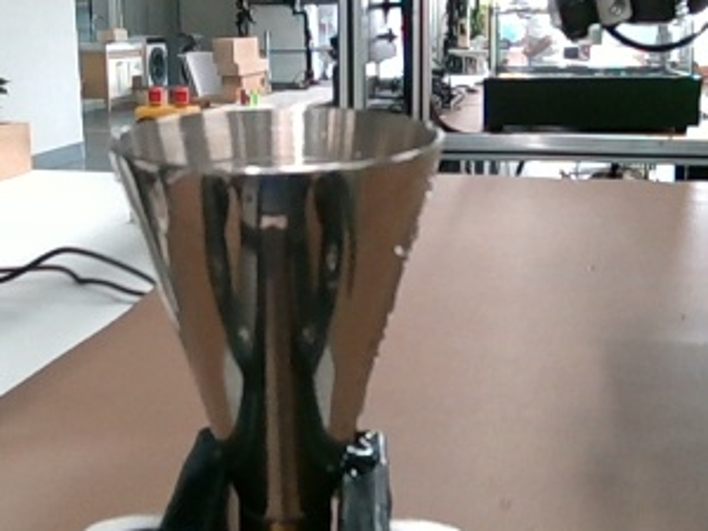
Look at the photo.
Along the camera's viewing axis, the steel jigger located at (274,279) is 118 mm out.
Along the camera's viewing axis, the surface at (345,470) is 153 mm out.
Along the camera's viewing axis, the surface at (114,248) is 1086 mm out.
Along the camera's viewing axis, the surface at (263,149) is 149 mm out.
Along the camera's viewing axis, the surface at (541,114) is 2078 mm out.
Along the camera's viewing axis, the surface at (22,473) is 532 mm out.
